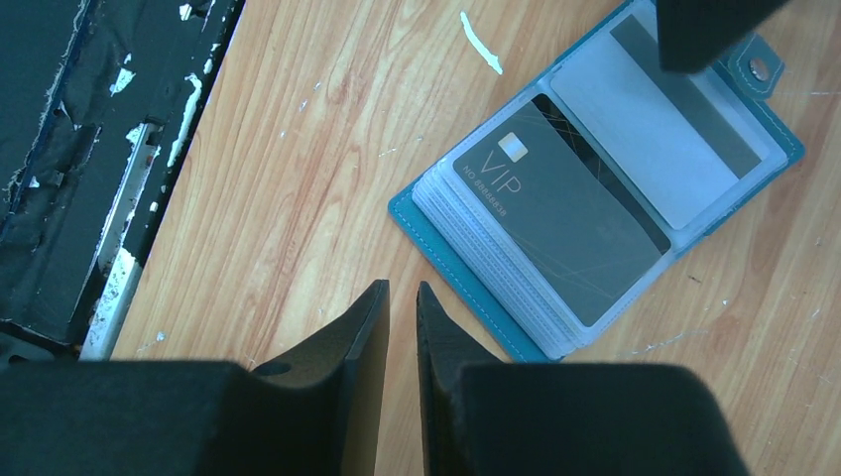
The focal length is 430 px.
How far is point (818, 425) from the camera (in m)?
0.193
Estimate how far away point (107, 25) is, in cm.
19.8
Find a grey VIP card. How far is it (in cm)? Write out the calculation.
Position in the image: (564, 208)
Edges: (496, 128), (630, 286)
Apparent size = √((630 - 496)² + (286 - 128)²) = 207 px
True size ≈ 8.4 cm
Distance from the camera = focal length · true size / apparent size = 430 · 8.4 / 207 = 17.4 cm
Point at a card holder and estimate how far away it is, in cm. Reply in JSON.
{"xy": [761, 136], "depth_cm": 18.2}
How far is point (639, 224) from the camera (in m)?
0.173
